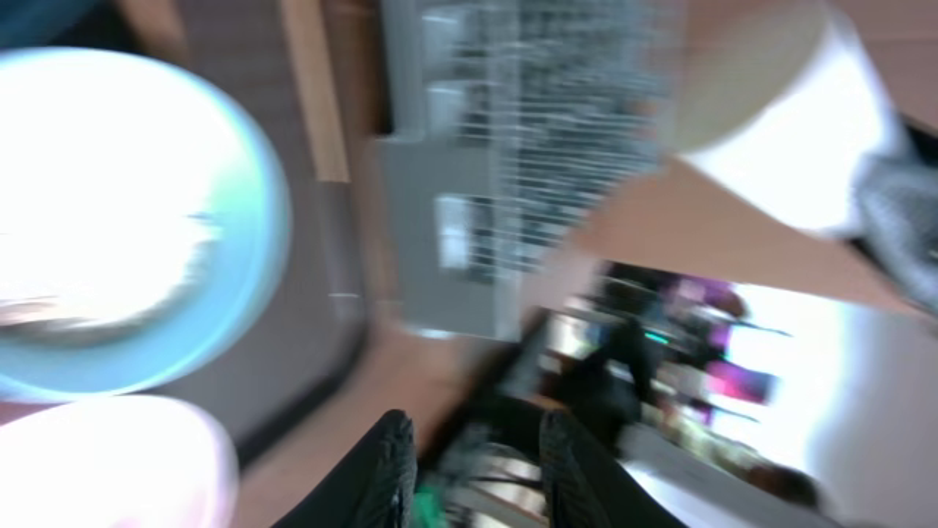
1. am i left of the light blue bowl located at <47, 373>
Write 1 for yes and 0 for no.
0
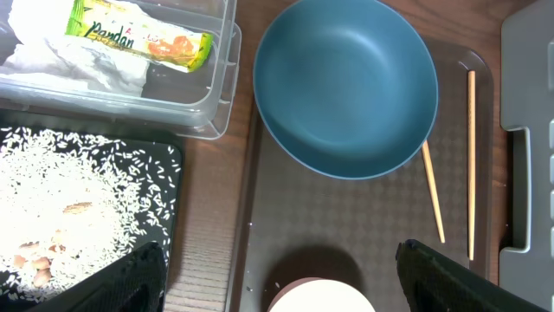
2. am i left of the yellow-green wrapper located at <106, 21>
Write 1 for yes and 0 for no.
0
